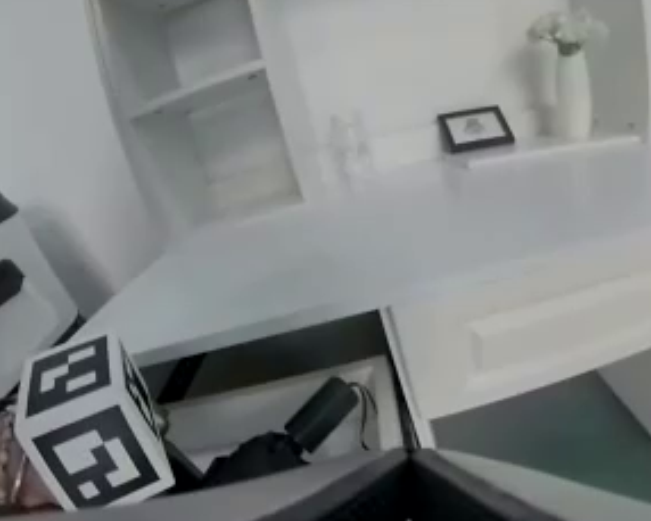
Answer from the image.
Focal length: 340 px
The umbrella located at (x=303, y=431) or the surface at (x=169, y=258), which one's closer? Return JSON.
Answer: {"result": "umbrella located at (x=303, y=431)"}
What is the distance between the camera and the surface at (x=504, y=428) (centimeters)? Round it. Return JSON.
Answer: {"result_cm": 82}
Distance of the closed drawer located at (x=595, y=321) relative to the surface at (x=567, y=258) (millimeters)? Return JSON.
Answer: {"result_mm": 92}
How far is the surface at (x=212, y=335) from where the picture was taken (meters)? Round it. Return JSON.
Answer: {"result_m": 0.27}
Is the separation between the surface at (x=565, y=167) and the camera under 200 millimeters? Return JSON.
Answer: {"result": false}
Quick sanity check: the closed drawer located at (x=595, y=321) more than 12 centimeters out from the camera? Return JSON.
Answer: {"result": true}
